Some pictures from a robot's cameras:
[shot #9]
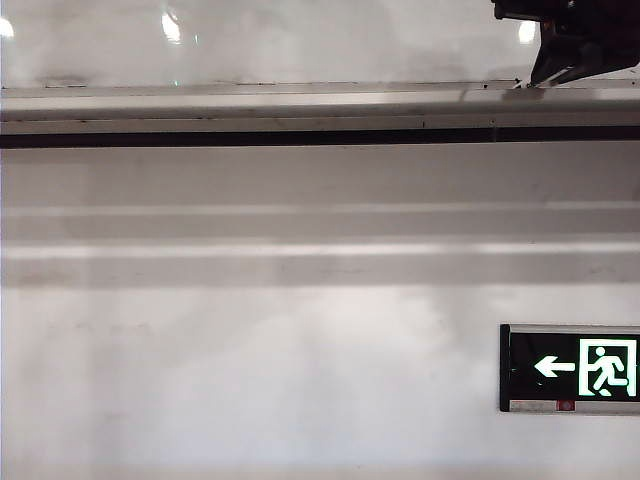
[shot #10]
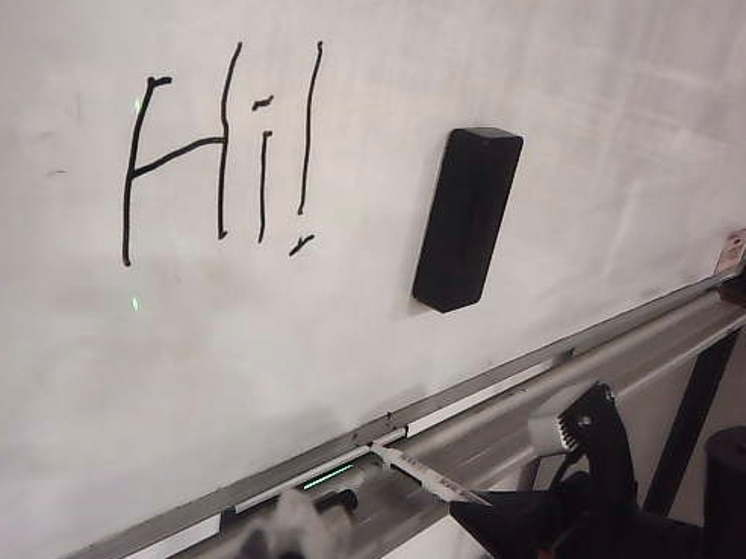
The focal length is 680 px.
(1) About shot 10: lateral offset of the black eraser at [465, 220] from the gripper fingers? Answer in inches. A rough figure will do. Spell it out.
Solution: Right by four inches.
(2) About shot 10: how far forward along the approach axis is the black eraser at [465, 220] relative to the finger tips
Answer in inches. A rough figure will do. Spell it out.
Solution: Fourteen inches.
